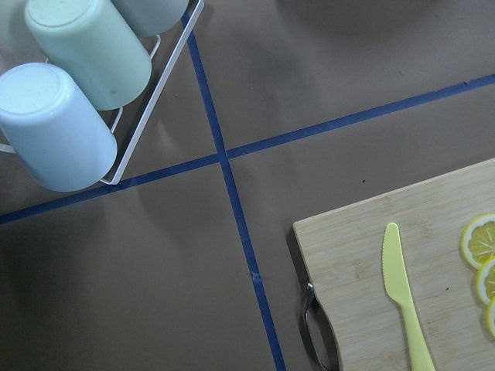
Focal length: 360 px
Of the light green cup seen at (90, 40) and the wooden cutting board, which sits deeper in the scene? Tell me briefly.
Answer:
Probably the wooden cutting board.
